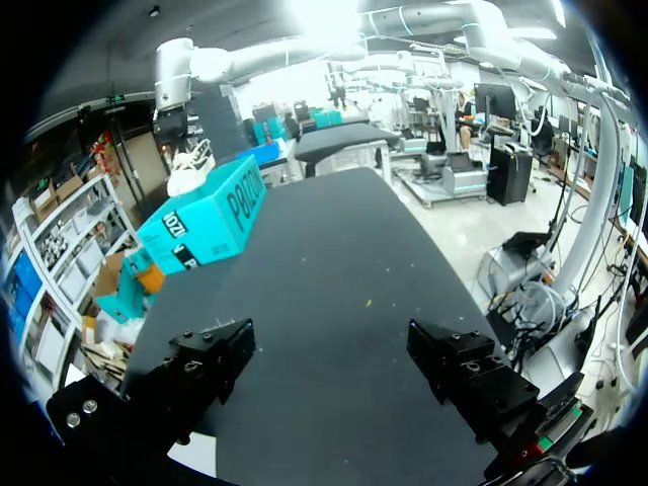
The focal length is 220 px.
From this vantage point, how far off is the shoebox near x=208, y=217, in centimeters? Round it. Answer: 40 cm
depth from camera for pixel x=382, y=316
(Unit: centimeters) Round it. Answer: 28 cm
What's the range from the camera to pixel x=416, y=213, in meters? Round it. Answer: 1.75 m
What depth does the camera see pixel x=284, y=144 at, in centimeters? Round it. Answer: 160 cm
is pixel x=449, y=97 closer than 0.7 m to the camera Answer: no
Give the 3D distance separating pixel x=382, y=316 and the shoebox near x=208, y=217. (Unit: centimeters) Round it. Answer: 39 cm
